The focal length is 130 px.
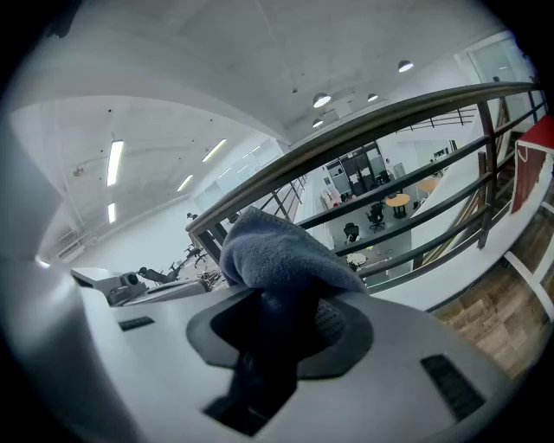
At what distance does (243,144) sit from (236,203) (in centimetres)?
597.9

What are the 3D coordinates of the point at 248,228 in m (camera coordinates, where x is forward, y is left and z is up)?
(0.110, 0.025, -0.009)

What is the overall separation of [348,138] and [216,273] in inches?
114.00

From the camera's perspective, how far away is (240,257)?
10.1cm

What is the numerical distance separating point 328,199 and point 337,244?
3784mm

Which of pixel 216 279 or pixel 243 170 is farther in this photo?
pixel 243 170

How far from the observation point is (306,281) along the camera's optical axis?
9.0 centimetres

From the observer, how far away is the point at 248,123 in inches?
90.90

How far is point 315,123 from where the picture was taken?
5.439 metres

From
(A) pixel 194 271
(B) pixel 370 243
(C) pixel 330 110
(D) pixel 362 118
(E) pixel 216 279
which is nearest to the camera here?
(D) pixel 362 118

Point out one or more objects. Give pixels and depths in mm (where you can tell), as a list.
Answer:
- handrail [389, 118]
- cloth [277, 254]: 92 mm

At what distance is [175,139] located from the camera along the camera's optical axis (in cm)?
331.9

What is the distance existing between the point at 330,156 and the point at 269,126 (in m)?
3.692

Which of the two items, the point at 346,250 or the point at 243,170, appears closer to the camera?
the point at 346,250

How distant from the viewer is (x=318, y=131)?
259.73 inches

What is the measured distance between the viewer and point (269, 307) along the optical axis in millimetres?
93

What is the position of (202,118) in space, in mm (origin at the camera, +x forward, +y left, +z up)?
(3266, 2399, 3225)

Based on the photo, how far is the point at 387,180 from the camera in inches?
261.18
